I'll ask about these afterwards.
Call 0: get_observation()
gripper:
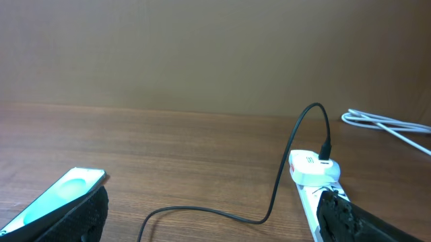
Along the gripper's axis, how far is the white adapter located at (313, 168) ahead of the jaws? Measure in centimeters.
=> 19.9 cm
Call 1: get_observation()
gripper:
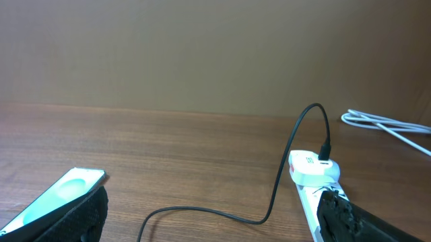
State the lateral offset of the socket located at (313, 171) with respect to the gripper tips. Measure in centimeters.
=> right: 14.9 cm
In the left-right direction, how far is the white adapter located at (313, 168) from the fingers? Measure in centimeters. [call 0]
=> right: 15.0 cm
